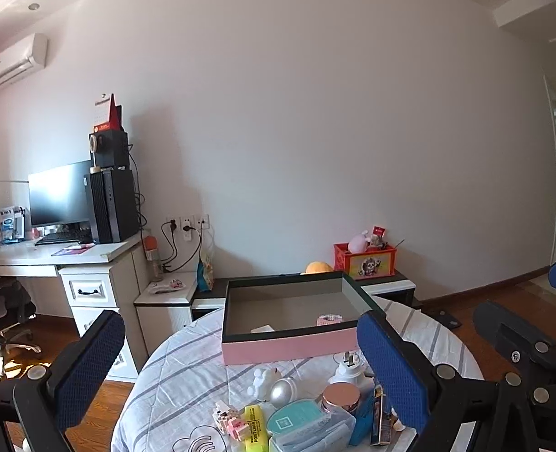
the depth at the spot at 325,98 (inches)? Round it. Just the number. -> 62
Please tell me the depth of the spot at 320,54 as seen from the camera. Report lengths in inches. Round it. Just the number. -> 60
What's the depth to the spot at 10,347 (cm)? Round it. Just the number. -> 108
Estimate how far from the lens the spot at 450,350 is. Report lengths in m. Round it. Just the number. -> 0.39
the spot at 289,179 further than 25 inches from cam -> Yes
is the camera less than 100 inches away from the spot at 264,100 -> Yes
